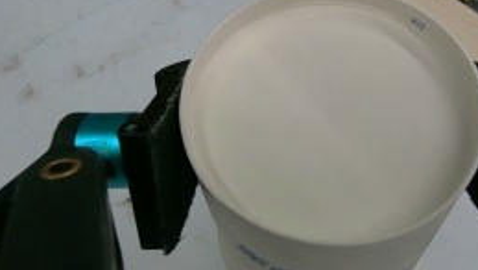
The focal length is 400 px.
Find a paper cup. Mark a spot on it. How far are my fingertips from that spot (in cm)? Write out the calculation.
Where the fingertips would meet: at (323, 132), depth: about 11.2 cm
Paper cup: at (333, 106), depth: about 8.8 cm
Forward = object depth - fingertip depth = 8.8 - 11.2 = -2.4 cm
Right of the fingertips: about 0.0 cm
Down from the fingertips: about -0.7 cm
Distance = sqrt(forward^2 + right^2 + down^2) = sqrt((-2.4)^2 + 0.0^2 + (-0.7)^2) = 2.5 cm
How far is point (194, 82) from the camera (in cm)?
9.1
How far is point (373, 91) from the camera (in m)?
0.090
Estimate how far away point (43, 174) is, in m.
0.068
